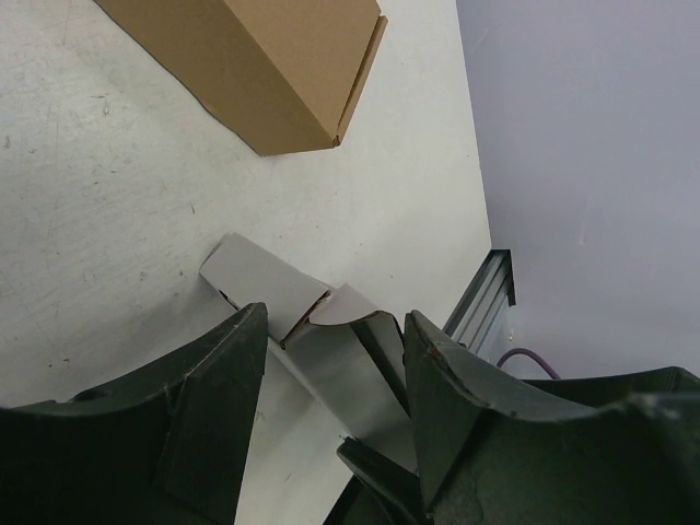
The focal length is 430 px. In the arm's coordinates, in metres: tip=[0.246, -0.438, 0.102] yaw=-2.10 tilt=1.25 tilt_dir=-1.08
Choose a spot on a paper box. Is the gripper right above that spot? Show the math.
Paper box: pixel (341, 345)
Where the gripper would land: (333, 317)
Error right in the image ≈ 0.007 m
Error up in the image ≈ -0.011 m
Image right, in the arm's axes = (cos(yaw), sin(yaw)) = (cos(-2.10), sin(-2.10)) = (-0.505, -0.863)
Image up, in the arm's axes = (-sin(yaw), cos(yaw)) = (0.863, -0.505)
Move = error right · image right + error up · image up = 0.007 · (-0.505, -0.863) + (-0.011) · (0.863, -0.505) = (-0.013, 0.000) m
Target = tip + move = (0.246, -0.438) + (-0.013, 0.000) = (0.233, -0.438) m
Distance to move = √((-0.013)² + 0.000²) = 0.013 m
Lined up (within 0.02 m)? 0.013 < 0.02, so yes
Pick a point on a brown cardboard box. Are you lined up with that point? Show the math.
Brown cardboard box: pixel (278, 68)
Where the gripper would land: (333, 317)
Error right in the image ≈ -0.002 m
Error up in the image ≈ 0.096 m
Image right, in the arm's axes = (cos(yaw), sin(yaw)) = (cos(-2.10), sin(-2.10)) = (-0.505, -0.863)
Image up, in the arm's axes = (-sin(yaw), cos(yaw)) = (0.863, -0.505)
Move = error right · image right + error up · image up = -0.002 · (-0.505, -0.863) + 0.096 · (0.863, -0.505) = (0.084, -0.047) m
Target = tip + move = (0.246, -0.438) + (0.084, -0.047) = (0.330, -0.485) m
Distance to move = √(0.084² + (-0.047)²) = 0.096 m
Lined up (within 0.02 m)? 0.096 ≥ 0.02, so no
